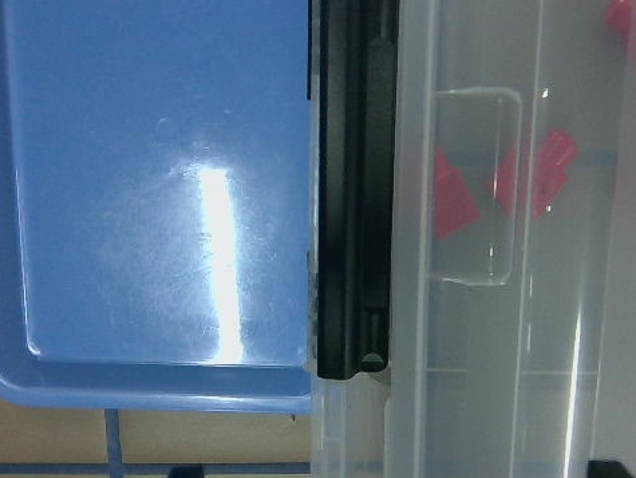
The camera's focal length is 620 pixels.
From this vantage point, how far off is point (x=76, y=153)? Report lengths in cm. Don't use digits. forty-four centimetres
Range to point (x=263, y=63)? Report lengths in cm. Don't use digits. forty-two centimetres
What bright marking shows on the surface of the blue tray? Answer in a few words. A white streak of reflected light
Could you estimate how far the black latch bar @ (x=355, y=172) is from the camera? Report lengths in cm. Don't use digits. twenty-seven centimetres
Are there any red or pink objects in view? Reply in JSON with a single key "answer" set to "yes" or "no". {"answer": "yes"}
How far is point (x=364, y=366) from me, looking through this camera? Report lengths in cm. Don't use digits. twenty-nine centimetres
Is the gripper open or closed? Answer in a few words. It looks open.
